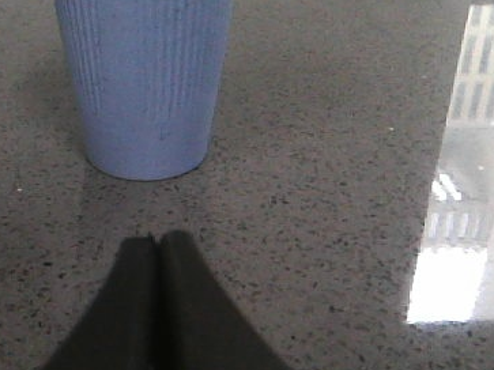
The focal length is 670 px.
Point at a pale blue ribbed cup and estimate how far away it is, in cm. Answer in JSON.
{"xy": [143, 36], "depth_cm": 24.3}
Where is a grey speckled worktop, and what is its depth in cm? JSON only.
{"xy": [336, 200], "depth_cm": 27.6}
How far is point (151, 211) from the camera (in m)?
0.27
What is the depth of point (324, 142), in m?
0.32
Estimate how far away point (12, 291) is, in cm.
22.5
